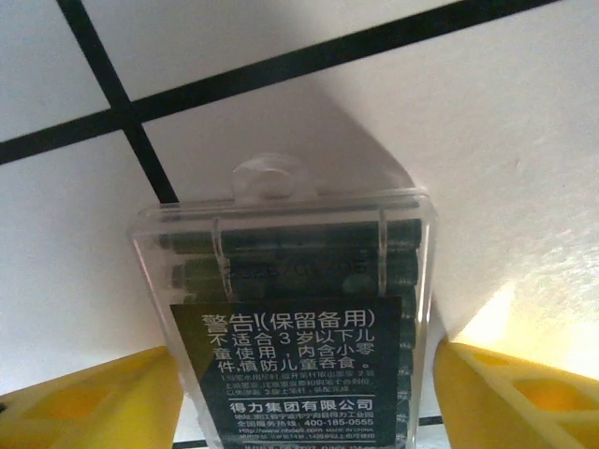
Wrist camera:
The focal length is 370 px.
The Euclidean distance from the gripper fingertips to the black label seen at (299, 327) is 2.3 centimetres.
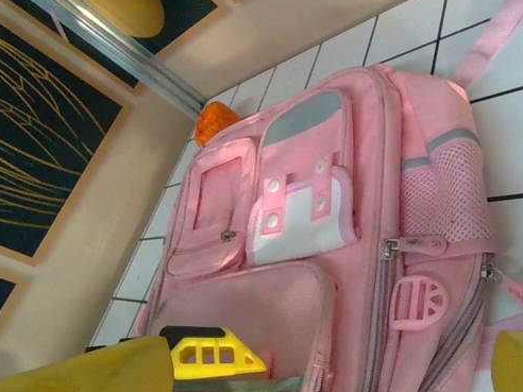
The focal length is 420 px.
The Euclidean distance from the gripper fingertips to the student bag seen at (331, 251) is 22.8 centimetres.
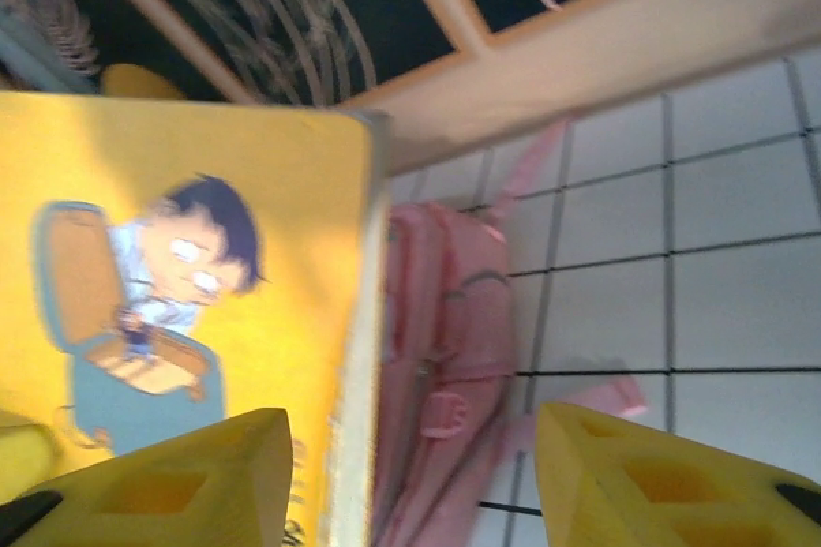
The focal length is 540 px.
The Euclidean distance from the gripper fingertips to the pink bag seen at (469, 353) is 34.5 centimetres.
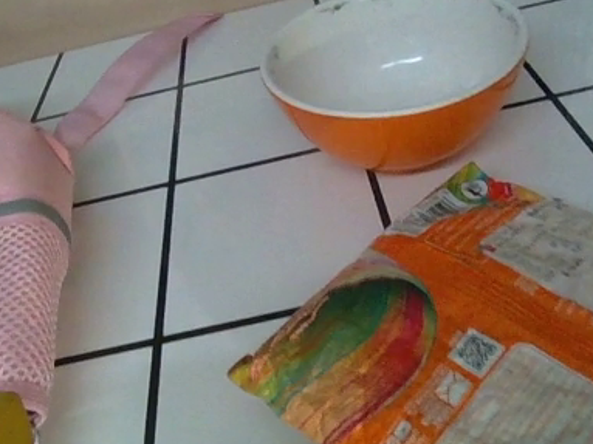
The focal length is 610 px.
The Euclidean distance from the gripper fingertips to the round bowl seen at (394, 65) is 24.8 centimetres.
